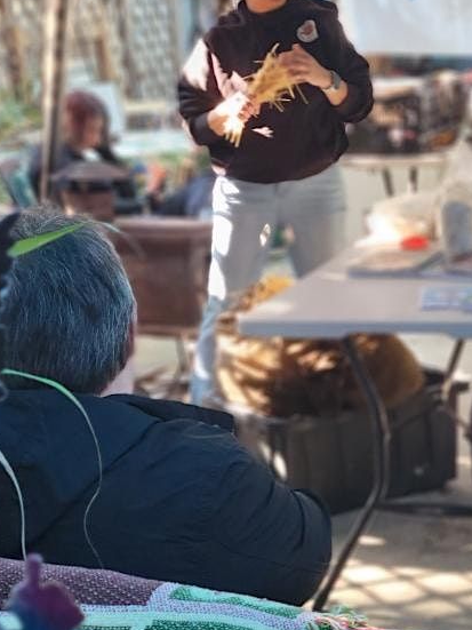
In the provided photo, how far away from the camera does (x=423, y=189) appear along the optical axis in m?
7.08

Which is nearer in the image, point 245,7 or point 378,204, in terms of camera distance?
point 245,7

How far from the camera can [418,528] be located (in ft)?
13.8

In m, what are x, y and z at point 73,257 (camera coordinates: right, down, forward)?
(-0.17, -0.06, 1.56)

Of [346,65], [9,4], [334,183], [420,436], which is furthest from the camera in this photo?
[9,4]

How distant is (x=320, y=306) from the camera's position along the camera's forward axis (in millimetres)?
3555

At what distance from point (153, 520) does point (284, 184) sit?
55cm

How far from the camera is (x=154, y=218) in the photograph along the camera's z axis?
16.9 ft

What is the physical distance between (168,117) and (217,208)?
7440 mm

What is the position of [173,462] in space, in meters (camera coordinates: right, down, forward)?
(-0.07, 0.16, 1.57)

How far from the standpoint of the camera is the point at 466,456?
190 inches

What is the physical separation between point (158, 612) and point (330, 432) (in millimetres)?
2797

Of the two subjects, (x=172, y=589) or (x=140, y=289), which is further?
(x=140, y=289)

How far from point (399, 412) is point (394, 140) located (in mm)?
2426

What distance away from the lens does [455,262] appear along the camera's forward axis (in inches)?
153

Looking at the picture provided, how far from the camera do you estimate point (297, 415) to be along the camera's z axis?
4161 millimetres

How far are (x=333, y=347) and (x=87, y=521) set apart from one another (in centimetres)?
263

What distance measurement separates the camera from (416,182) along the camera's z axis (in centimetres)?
665

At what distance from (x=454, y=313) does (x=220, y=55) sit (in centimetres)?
176

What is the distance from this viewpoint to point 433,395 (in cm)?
429

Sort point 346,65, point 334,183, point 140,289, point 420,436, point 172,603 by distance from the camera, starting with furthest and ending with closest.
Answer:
point 140,289, point 420,436, point 334,183, point 346,65, point 172,603

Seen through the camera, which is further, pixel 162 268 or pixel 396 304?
pixel 162 268

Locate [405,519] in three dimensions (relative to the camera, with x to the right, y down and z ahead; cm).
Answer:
(50, 61, 429)
